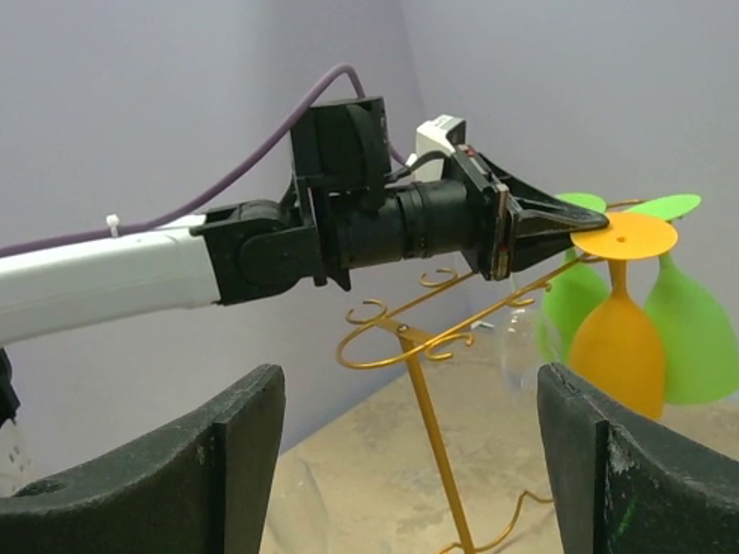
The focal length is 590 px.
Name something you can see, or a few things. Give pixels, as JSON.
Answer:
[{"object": "orange glass", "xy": [619, 350]}]

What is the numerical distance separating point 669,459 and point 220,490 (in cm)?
7.2

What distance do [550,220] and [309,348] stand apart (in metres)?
0.61

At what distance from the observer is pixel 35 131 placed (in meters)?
0.73

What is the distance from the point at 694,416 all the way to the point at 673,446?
0.76 meters

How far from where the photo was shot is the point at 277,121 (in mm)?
895

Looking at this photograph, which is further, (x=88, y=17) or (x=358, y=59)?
(x=358, y=59)

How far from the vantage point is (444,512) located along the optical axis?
0.70 m

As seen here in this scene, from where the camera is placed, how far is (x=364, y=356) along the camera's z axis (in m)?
1.03

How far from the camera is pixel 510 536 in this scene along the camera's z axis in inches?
25.06

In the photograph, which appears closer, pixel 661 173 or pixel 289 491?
pixel 289 491

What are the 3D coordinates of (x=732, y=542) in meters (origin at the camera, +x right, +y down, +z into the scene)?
(0.036, 0.026, 0.054)

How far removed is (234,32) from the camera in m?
0.85

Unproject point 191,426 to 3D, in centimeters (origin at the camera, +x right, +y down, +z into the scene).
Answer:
(-3.0, 2.6, 10.1)

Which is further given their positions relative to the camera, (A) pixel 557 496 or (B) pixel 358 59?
(B) pixel 358 59

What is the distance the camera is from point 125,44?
77.6 centimetres

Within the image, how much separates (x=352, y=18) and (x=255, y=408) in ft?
3.01

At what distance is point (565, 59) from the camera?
2.562ft
